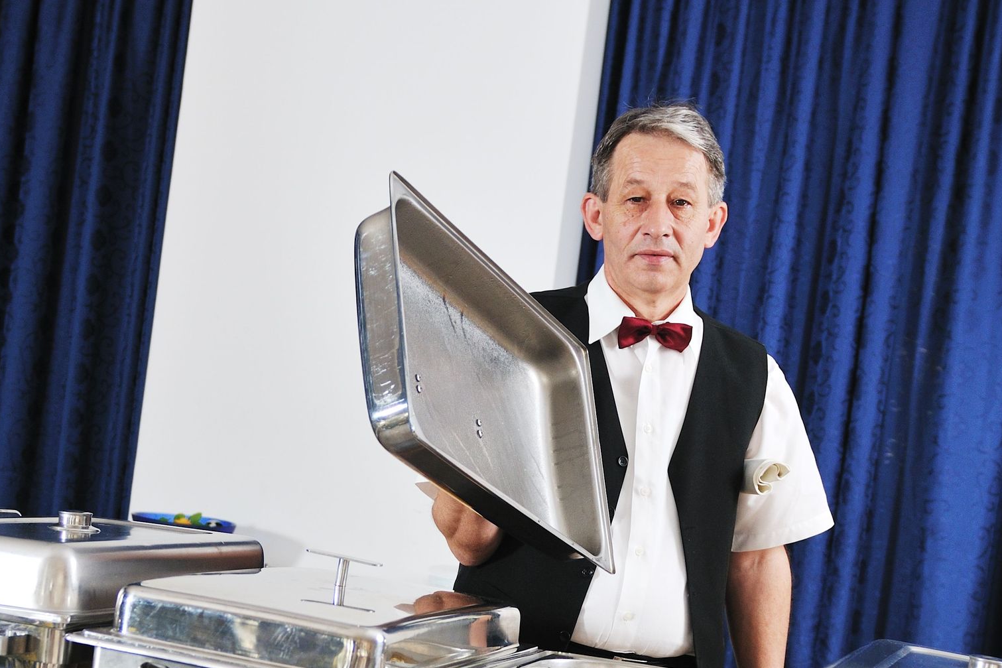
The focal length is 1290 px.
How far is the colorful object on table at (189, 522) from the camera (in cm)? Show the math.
Edge pixels: (133, 512), (235, 526)
True span: about 23.5 cm
Apparent span = sqrt((235 - 133)^2 + (526 - 512)^2) = 103 px
Depth = focal length * true span / apparent span = 1290 * 23.5 / 103 = 294.3 cm
